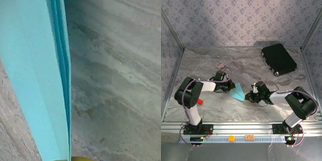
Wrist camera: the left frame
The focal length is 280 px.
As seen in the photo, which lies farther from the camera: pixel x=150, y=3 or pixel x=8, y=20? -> pixel x=8, y=20
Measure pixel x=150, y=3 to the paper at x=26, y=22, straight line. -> 64mm
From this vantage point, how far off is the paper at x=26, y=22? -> 127mm
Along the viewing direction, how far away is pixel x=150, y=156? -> 96mm
